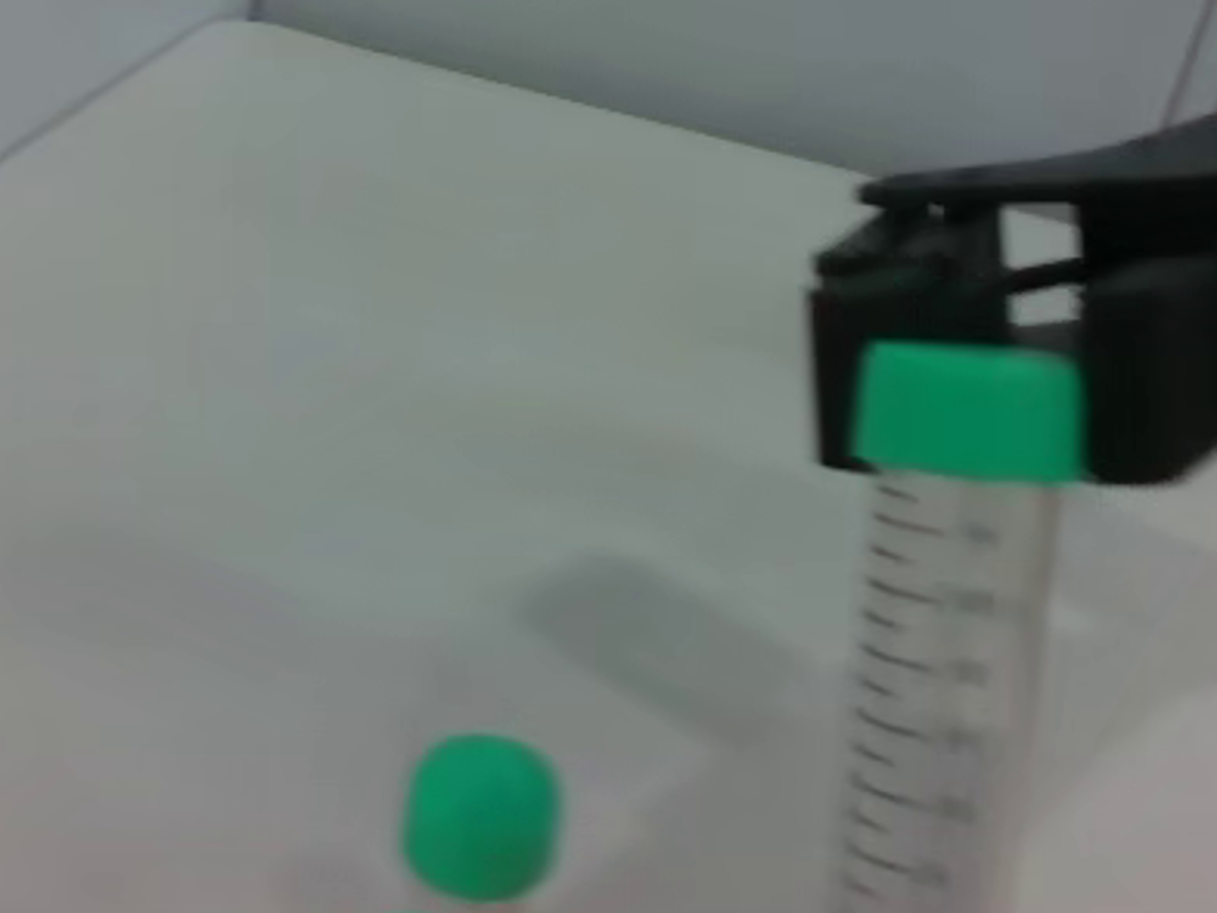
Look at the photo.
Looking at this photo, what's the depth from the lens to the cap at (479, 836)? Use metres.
0.238 meters
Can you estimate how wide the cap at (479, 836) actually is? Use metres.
0.020 meters
